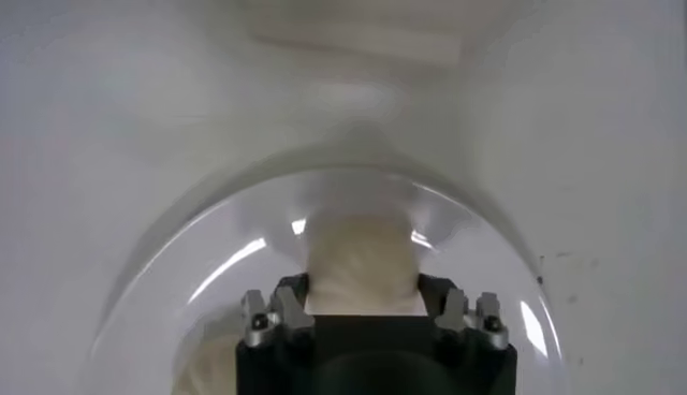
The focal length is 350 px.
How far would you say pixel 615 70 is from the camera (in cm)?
29.5

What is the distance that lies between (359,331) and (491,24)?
262 mm

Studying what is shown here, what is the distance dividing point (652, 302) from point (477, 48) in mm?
253

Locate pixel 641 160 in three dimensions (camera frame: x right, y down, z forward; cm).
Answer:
(24.7, -3.2, 29.3)

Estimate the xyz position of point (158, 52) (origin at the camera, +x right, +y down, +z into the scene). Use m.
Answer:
(-0.135, -0.105, 0.249)

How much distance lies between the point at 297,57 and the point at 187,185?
0.122 meters

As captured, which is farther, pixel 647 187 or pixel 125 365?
pixel 647 187

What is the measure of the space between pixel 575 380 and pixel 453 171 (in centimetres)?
19.1

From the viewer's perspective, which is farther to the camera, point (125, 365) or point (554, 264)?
point (554, 264)

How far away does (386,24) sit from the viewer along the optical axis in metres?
0.270

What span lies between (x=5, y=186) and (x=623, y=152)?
46.1 centimetres

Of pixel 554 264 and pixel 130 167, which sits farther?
pixel 554 264

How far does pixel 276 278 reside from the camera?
0.242m

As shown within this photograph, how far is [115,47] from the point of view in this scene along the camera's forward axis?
0.245 m

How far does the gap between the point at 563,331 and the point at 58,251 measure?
37.1 centimetres

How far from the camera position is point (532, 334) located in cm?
25.1

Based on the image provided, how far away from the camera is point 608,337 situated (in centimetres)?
28.0

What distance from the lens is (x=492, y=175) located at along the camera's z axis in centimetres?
27.4

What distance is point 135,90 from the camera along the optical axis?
0.245 metres

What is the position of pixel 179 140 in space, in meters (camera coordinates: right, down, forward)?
(-0.118, -0.041, 0.246)

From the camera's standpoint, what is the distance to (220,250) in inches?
9.19
